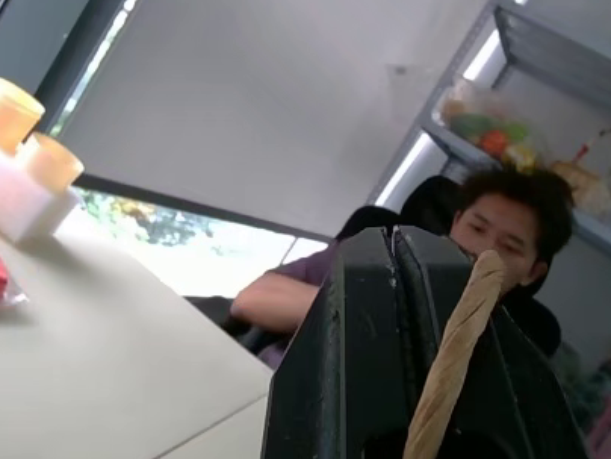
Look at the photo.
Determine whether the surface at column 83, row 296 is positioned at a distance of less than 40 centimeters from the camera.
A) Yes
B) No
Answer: B
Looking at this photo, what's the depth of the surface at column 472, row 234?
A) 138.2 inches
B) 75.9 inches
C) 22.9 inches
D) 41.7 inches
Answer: D
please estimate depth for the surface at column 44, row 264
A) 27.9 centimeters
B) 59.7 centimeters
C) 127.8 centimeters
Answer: B
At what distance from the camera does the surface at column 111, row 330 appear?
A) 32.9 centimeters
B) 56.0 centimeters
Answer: B
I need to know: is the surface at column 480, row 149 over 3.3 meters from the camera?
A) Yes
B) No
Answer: B
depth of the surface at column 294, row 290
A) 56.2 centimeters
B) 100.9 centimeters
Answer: B
